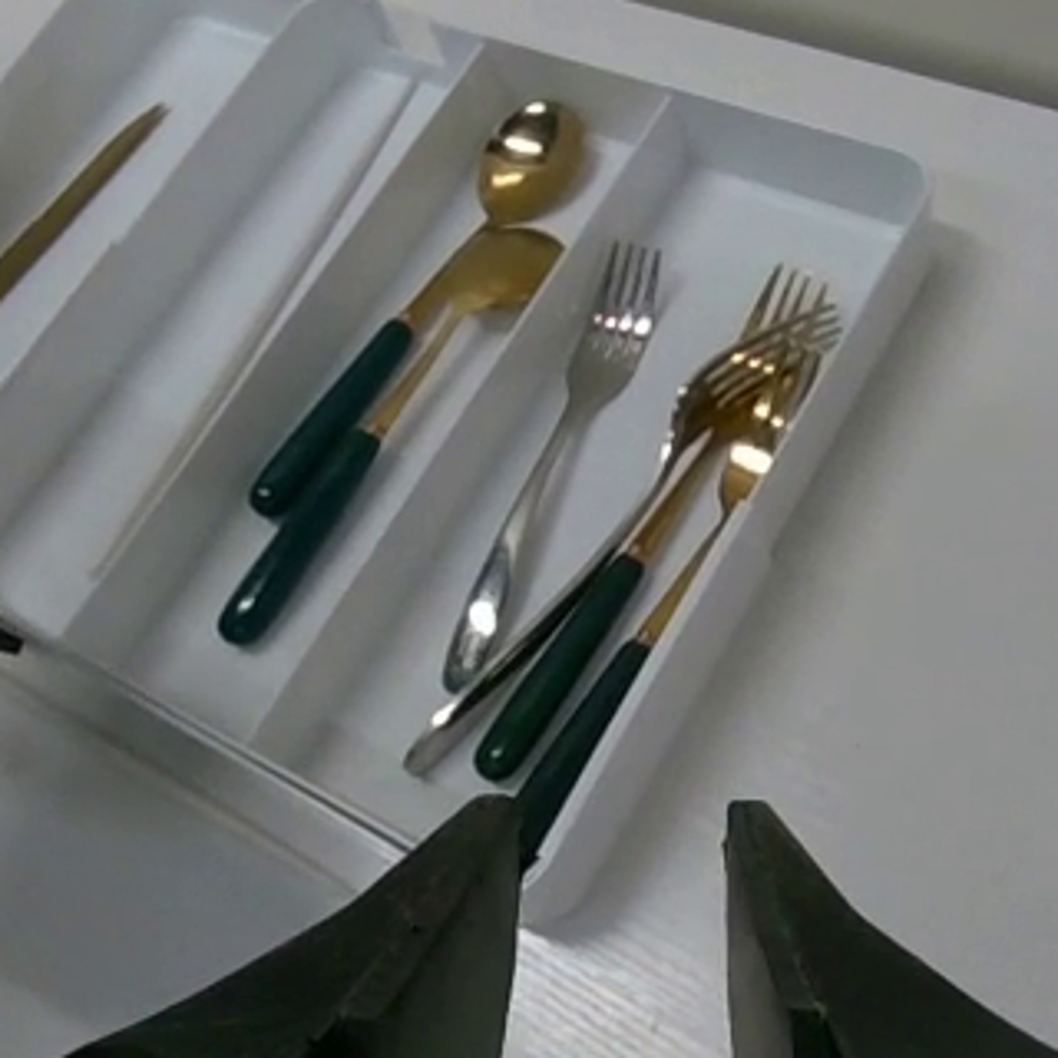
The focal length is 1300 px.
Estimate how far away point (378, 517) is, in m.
0.438
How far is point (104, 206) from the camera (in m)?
0.528
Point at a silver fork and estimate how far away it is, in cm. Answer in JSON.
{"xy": [626, 305], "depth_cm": 44.2}
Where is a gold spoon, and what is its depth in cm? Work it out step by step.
Location: (530, 160)
Edges: (254, 508), (570, 113)
Size in pixels = √((570 − 254)² + (508 − 113)²) = 506 px
Actual size ≈ 18.1 cm
Distance = focal length × actual size ÷ size in pixels = 1300 × 18.1 ÷ 506 = 46.5 cm
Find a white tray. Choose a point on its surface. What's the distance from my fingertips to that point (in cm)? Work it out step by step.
Where the fingertips would meet: pixel (616, 828), depth ≈ 14.9 cm
White tray: pixel (312, 160), depth ≈ 50.6 cm
Forward = object depth − fingertip depth = 50.6 − 14.9 = 35.7 cm
Right of the fingertips ≈ -13.3 cm
Down from the fingertips ≈ -21.5 cm
Distance = √(forward² + right² + down²) = √(35.7² + (-13.3)² + (-21.5)²) = 43.7 cm
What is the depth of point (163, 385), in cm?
48.0
